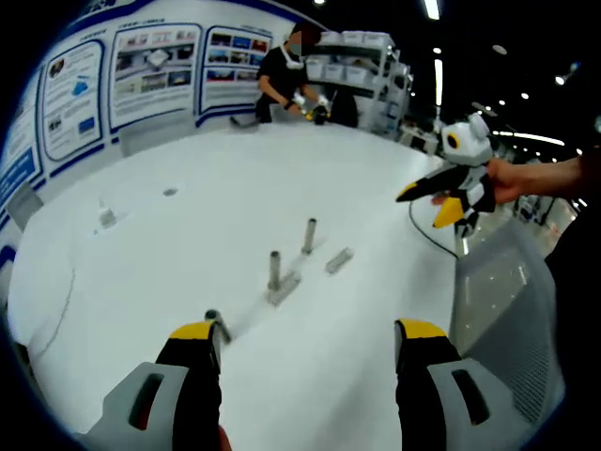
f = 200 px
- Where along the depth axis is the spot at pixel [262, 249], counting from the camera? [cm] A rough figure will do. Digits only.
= 29
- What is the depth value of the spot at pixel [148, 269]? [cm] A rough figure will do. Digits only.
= 22
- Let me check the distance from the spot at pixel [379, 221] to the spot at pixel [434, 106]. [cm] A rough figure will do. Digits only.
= 638
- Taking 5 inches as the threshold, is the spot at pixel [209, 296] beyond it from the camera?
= Yes
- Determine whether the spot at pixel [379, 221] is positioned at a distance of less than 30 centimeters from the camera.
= No
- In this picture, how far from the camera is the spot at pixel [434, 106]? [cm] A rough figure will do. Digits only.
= 412
